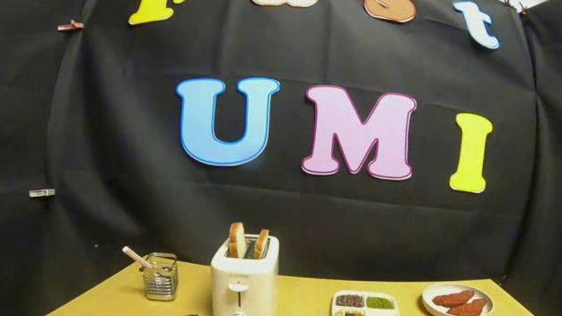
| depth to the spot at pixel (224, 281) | 0.460 meters |
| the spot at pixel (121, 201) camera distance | 0.846 meters |
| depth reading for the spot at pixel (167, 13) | 0.914 meters |
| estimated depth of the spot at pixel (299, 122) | 0.873 meters |
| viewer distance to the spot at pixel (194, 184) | 0.860 meters |
